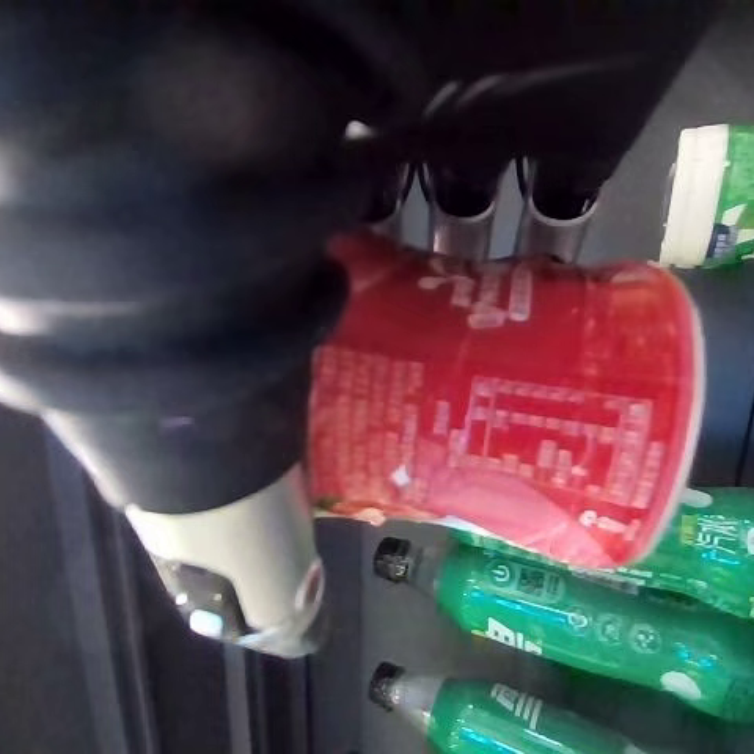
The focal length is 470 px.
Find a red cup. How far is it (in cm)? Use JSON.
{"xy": [509, 395], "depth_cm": 8.8}
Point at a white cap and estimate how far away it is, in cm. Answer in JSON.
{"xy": [693, 197], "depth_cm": 18.3}
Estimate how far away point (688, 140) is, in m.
0.185
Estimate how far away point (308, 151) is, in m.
0.052
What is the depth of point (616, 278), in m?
0.092
